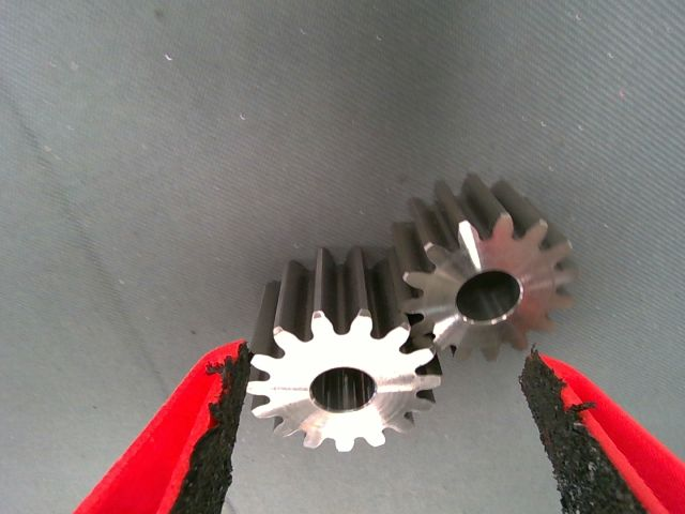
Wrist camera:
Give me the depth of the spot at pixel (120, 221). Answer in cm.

around 11.2 cm

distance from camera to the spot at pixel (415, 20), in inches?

around 3.6 in

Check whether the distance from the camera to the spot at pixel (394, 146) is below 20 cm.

yes

